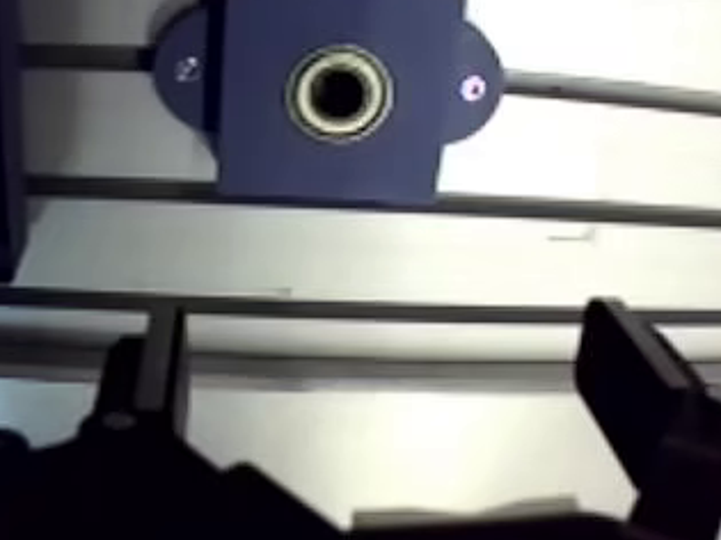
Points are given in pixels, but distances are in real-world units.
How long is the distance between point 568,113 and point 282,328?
14.1 cm

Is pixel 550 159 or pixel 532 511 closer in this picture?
pixel 550 159

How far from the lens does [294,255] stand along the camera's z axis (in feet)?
1.097

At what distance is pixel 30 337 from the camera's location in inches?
13.39

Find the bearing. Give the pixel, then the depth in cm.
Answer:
(305,90), 27.1 cm

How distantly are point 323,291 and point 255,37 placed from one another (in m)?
0.116

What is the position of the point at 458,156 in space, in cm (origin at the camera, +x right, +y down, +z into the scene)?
(3.6, -4.1, 32.1)

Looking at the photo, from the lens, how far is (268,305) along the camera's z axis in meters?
0.351

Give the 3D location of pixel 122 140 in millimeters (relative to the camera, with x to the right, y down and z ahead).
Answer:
(-84, -46, 300)

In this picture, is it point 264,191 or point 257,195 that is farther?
point 257,195

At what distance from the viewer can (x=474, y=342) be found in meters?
0.370

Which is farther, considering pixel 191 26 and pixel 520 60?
pixel 520 60

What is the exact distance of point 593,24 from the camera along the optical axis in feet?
0.979

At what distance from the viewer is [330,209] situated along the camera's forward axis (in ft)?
1.069

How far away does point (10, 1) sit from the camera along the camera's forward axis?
0.842 feet

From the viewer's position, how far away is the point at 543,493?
16.26 inches

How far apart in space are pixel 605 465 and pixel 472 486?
2.63 inches

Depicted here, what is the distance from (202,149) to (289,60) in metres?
0.057
